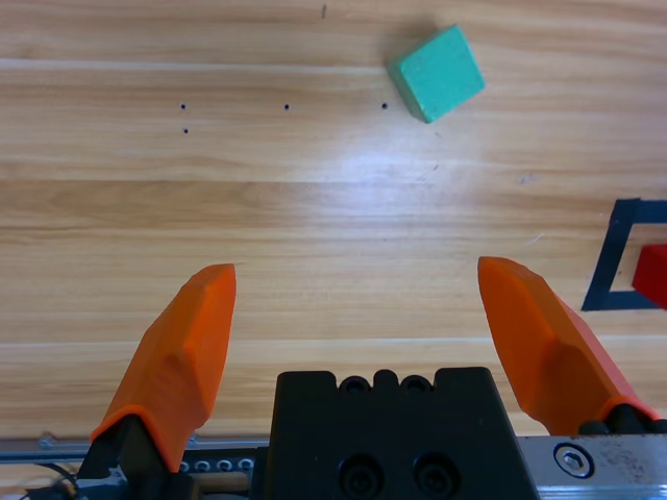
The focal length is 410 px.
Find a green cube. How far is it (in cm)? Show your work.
Location: (437, 73)
Opposite edges: (418, 44), (457, 105)
Size in the image = sqrt((457 - 418)^2 + (105 - 44)^2) = 72 px
Actual size ≈ 4.2 cm
Distance from the camera = focal length * actual size / size in the image = 410 * 4.2 / 72 = 23.9 cm
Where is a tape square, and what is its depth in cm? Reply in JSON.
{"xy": [617, 255], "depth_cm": 34.0}
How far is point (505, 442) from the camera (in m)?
0.07
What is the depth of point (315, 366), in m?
0.37
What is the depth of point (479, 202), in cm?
31.4
